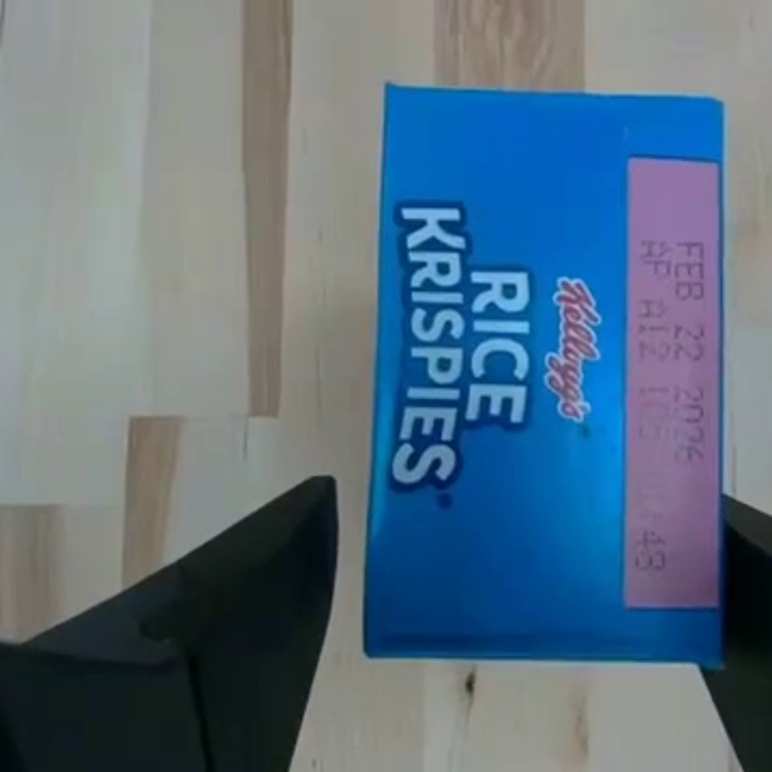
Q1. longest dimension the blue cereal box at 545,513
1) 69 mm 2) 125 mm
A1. 1

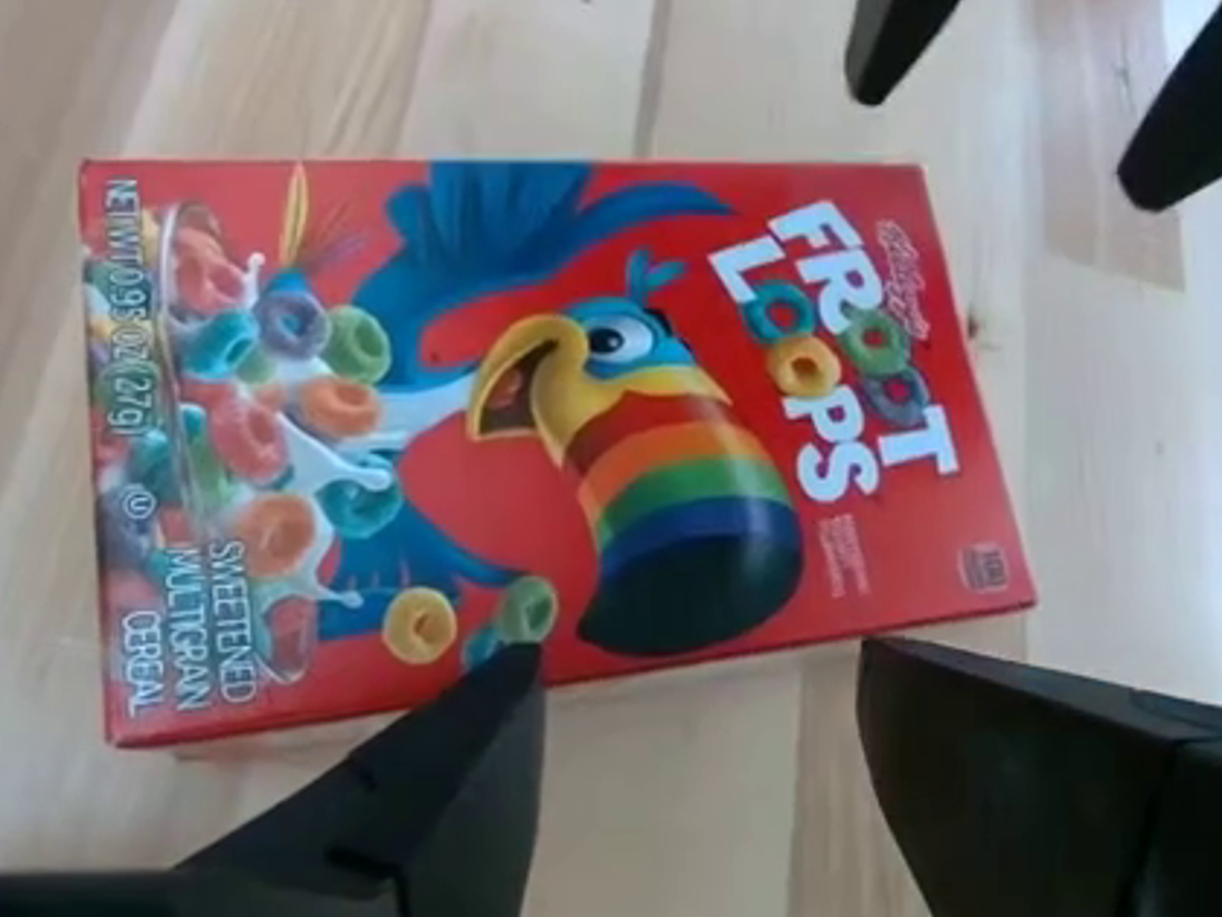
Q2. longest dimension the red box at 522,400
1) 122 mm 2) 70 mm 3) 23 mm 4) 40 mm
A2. 1

